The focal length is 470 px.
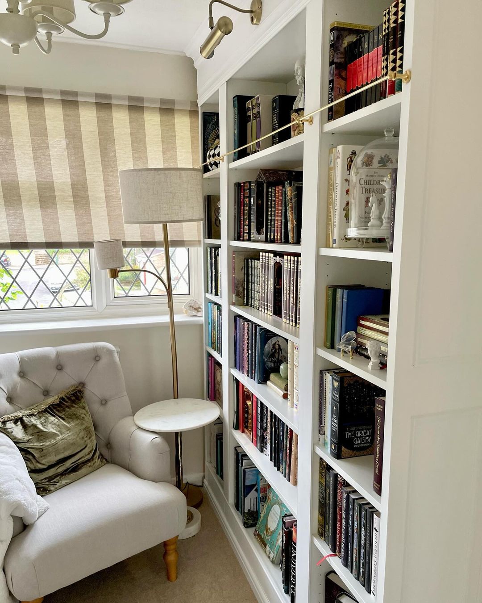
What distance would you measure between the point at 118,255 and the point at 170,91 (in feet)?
3.37

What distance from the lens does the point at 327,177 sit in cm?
133

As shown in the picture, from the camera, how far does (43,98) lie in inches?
94.7

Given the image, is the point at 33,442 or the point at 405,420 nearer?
the point at 405,420

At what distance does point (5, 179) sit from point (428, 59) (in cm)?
213

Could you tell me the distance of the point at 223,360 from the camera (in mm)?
2365

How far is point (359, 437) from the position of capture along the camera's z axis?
4.52 ft

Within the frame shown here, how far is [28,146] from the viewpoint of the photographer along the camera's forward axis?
2.41 metres

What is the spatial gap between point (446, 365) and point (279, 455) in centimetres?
95

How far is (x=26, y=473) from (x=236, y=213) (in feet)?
4.57

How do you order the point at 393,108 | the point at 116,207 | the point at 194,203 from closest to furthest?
the point at 393,108, the point at 194,203, the point at 116,207

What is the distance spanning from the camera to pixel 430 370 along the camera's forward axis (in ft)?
3.66

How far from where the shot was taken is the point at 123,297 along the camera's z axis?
9.17 feet

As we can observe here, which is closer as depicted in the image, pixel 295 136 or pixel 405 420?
pixel 405 420

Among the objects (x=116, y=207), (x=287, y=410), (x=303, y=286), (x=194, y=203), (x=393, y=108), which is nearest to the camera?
(x=393, y=108)

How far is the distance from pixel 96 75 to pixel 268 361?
69.2 inches

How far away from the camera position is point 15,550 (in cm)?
165

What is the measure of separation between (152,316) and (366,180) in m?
1.87

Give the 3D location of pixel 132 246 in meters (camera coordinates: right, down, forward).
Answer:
(-0.61, -0.31, 2.64)

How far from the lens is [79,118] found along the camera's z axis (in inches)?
97.6

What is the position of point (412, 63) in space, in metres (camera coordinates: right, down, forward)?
(0.36, -0.50, 0.98)

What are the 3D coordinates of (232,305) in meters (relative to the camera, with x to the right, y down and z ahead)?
(-0.04, 0.02, 2.21)

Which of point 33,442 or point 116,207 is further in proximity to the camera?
point 116,207
